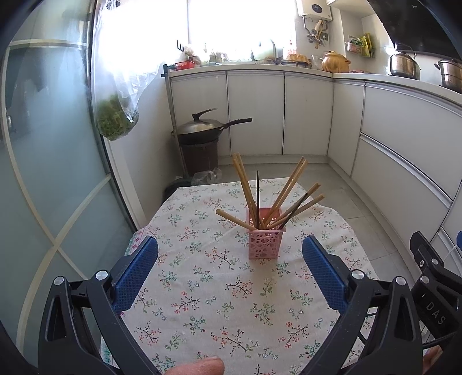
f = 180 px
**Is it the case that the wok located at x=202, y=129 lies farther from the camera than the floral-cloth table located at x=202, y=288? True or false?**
true

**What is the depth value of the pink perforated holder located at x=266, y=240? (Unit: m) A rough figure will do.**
0.35 meters

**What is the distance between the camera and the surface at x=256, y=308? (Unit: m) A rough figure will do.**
0.28 meters

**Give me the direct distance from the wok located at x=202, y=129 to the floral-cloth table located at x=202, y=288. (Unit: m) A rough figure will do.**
0.86 meters

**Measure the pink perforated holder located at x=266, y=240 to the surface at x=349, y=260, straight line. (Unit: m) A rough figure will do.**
0.23 meters

